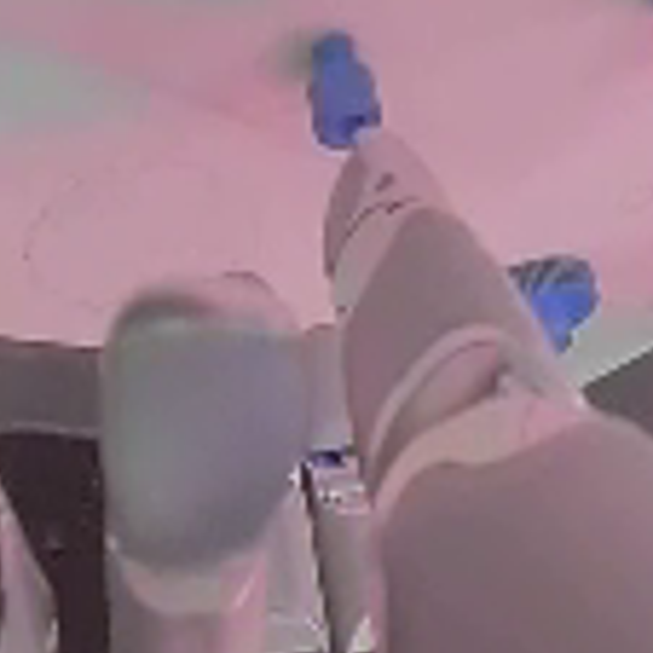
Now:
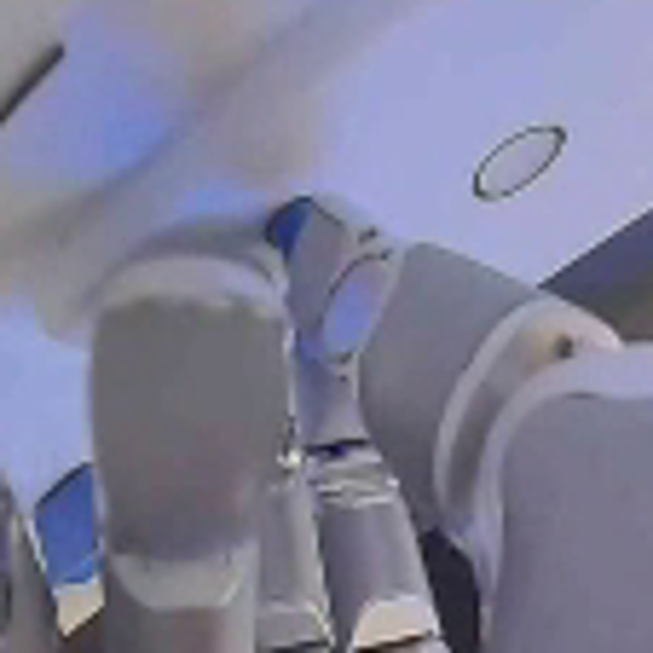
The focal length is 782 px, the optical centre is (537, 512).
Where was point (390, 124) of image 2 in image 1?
out of view
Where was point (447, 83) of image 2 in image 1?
out of view
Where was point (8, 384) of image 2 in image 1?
out of view
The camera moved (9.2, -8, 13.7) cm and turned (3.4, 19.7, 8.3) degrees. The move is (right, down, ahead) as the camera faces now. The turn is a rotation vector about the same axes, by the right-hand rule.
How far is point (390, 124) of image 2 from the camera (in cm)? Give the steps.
Same point in image 1: out of view, so can't triangulate
Estimated depth ≈ 12.6 cm
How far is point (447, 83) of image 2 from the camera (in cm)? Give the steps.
Same point in image 1: out of view, so can't triangulate
Estimated depth ≈ 12.6 cm
